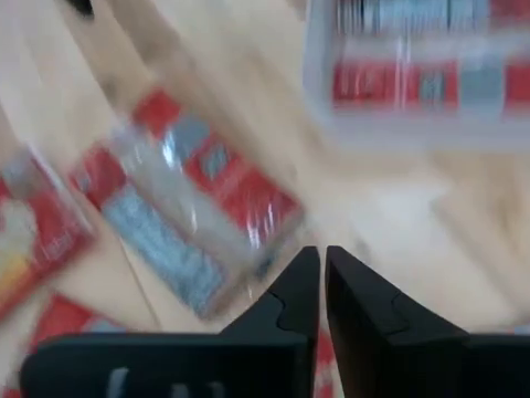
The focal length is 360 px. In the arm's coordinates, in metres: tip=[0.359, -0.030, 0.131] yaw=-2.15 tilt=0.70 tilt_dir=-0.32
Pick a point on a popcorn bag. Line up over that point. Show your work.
Popcorn bag: at (16, 231)
Going straight down, the gripper lands at: (348, 292)
Gap right in the picture ≈ -0.248 m
Gap up in the picture ≈ 0.045 m
Picture right, in the arm's axes = (cos(yaw), sin(yaw)) = (cos(-2.15), sin(-2.15)) = (-0.547, -0.837)
Picture up, in the arm's axes = (-sin(yaw), cos(yaw)) = (0.837, -0.547)
Move = gap right × picture right + gap up × picture up = -0.248 × (-0.547, -0.837) + 0.045 × (0.837, -0.547) = (0.173, 0.183) m
New position = tip + move = (0.359, -0.030) + (0.173, 0.183) = (0.532, 0.153) m
Length of the move = √(0.173² + 0.183²) = 0.252 m
Lined up before the move (within 0.02 m)? 0.252 ≥ 0.02, so no
